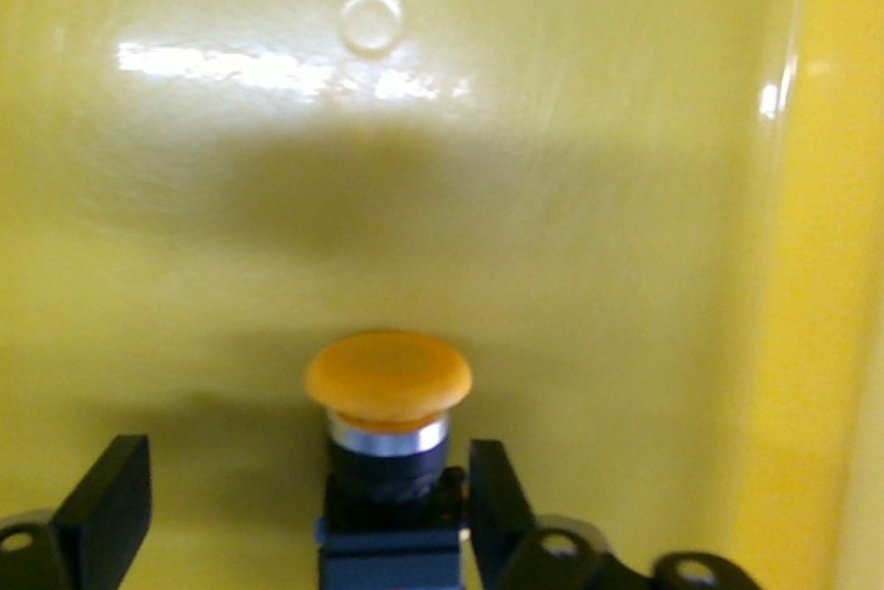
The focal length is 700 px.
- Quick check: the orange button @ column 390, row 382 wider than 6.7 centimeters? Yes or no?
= No
